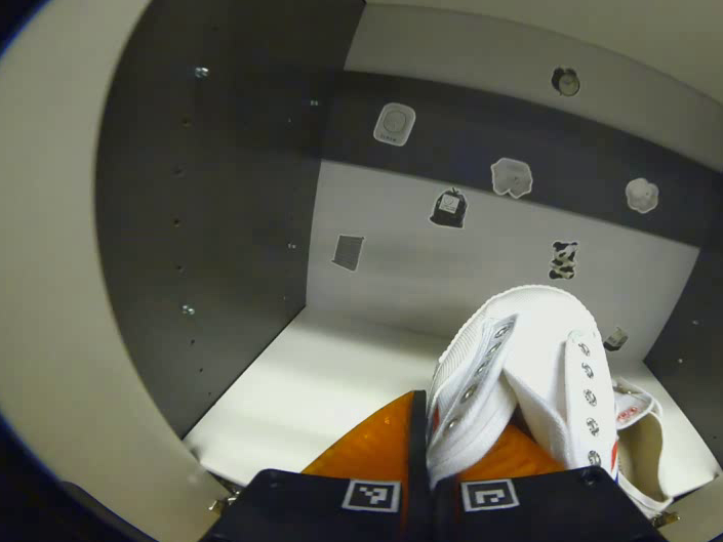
Is the camera closer to the white canvas shoe seen at (526, 371) than to the surface at (663, 45)? Answer yes or no.
Answer:
Yes
Which lies at a shorter distance from the camera: the surface at (344, 273) or the surface at (418, 88)?
Answer:
The surface at (418, 88) is closest.
Give me the direct distance from the white canvas shoe seen at (526, 371) to the surface at (344, 273).
Answer:
About 0.305 meters, straight-line.
From the camera, how far is the surface at (485, 392)?
Answer:
I'd say 0.099 meters.
